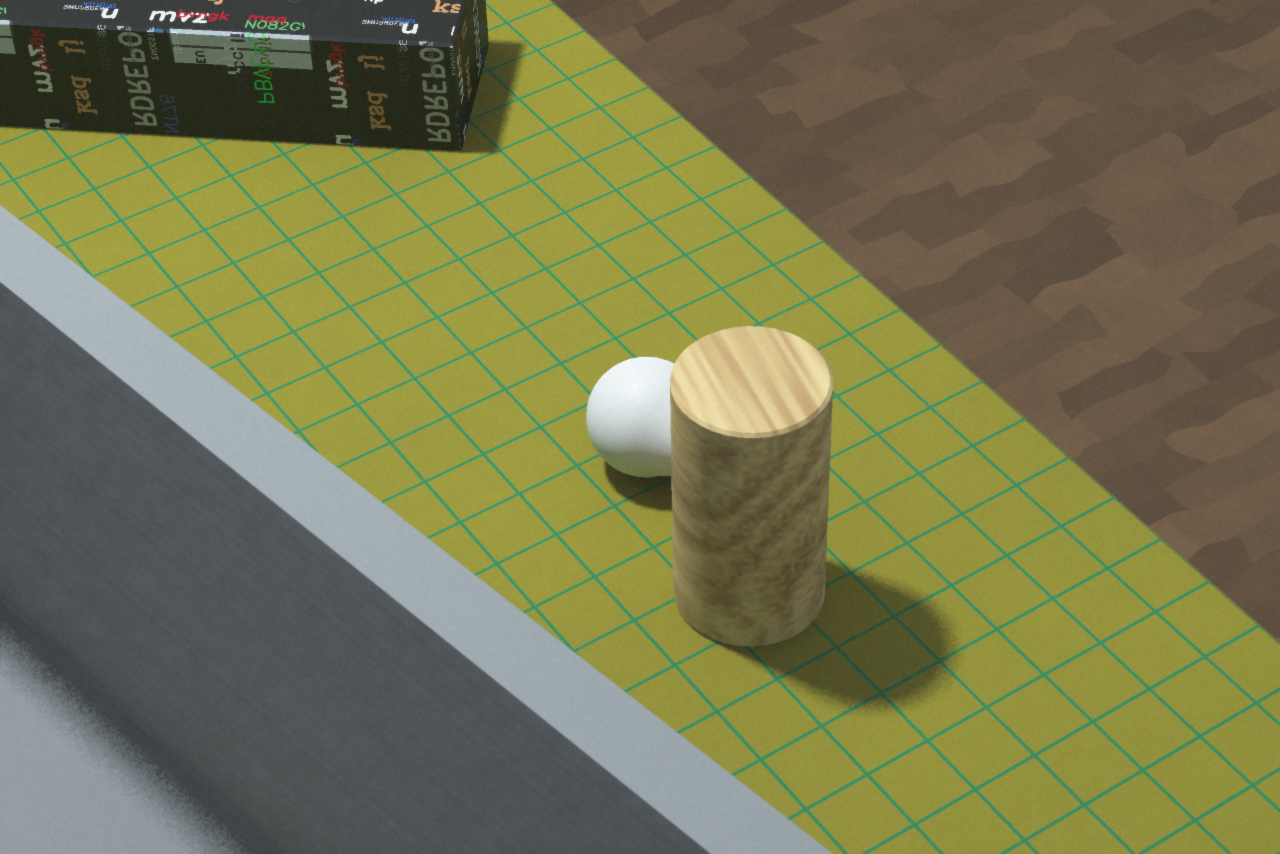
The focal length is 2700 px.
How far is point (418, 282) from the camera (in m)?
0.681
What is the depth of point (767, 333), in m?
0.567
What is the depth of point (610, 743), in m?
0.419
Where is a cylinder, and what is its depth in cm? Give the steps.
Position in the image: (750, 483)
Edges: (751, 326), (751, 645)
Apparent size = 645 - 326 = 319 px
True size: about 7.2 cm
Distance = focal length * true size / apparent size = 2700 * 7.2 / 319 = 60.9 cm
